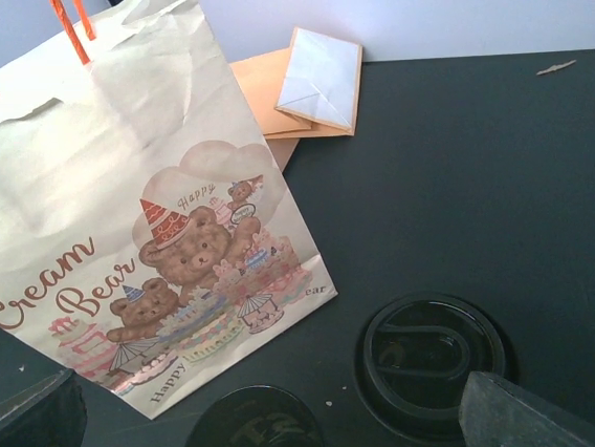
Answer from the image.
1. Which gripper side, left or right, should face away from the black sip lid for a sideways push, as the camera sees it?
left
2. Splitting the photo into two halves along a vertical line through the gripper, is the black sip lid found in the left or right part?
right
